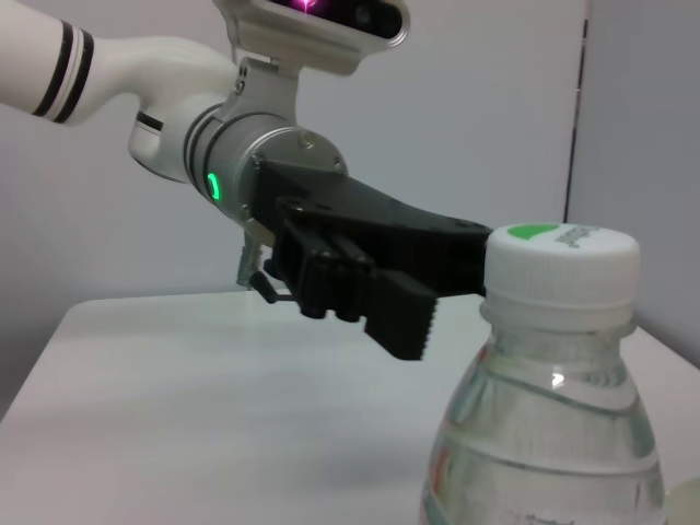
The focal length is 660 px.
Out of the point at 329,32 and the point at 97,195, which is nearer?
the point at 329,32

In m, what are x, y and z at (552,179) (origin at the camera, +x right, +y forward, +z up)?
(0.248, 0.843, 0.107)

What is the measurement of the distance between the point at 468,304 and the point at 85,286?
431mm

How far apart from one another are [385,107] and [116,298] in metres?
0.378

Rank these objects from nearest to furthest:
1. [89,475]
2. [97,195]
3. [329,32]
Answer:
[329,32]
[89,475]
[97,195]

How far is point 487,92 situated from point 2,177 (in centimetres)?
53.9

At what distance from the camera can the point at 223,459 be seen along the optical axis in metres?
0.467

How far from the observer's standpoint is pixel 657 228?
0.674m

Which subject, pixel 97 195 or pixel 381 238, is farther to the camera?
pixel 97 195

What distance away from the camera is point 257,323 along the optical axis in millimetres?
690

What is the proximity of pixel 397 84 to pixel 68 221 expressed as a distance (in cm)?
39.3

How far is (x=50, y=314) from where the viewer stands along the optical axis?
0.749 m

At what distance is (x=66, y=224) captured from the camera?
0.721 m

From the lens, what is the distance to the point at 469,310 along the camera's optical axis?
73.7cm

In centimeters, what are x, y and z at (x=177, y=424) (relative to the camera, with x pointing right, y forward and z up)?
(-13.7, 50.8, -12.3)

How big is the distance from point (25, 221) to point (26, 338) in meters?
0.137

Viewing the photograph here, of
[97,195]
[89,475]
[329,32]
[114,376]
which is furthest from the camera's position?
[97,195]

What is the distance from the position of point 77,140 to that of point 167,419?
0.338m

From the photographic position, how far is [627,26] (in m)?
0.703

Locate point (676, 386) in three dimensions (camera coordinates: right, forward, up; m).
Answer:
(0.278, 0.582, -0.107)

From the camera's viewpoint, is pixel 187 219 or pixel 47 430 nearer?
pixel 47 430

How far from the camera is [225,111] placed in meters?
0.326

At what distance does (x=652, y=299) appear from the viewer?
0.690 metres
